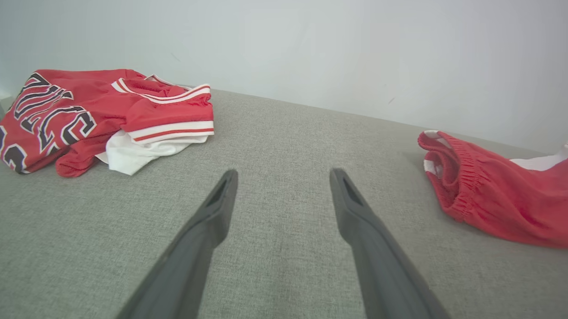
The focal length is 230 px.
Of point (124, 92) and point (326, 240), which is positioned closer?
point (326, 240)

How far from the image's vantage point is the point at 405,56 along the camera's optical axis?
21.54 inches

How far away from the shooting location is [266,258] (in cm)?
17.1

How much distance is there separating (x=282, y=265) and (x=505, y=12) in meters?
0.719

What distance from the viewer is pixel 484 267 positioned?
0.191 m

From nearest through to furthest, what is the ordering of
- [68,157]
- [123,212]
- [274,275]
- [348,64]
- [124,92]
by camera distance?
1. [274,275]
2. [123,212]
3. [68,157]
4. [124,92]
5. [348,64]

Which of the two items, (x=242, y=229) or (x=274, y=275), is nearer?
(x=274, y=275)

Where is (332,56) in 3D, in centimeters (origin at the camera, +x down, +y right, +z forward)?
(-25.4, 11.8, 55.7)

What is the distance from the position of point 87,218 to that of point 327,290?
20.3cm

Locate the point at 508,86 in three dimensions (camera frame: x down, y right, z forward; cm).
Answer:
(-19.0, 58.2, 56.3)

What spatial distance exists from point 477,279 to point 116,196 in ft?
1.071

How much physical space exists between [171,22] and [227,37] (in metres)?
0.138

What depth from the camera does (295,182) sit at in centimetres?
23.6

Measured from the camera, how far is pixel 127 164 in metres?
0.210

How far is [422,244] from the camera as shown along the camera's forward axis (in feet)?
0.651

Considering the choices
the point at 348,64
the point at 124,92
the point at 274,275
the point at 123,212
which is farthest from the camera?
the point at 348,64

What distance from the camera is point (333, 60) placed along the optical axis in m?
0.562

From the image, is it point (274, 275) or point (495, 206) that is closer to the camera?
point (274, 275)

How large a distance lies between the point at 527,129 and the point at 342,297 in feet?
2.710

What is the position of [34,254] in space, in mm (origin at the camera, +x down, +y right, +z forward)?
(70, -185, 148)

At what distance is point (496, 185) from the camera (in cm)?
21.9

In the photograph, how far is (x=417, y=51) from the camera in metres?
0.539

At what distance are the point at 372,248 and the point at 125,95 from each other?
12.59 inches
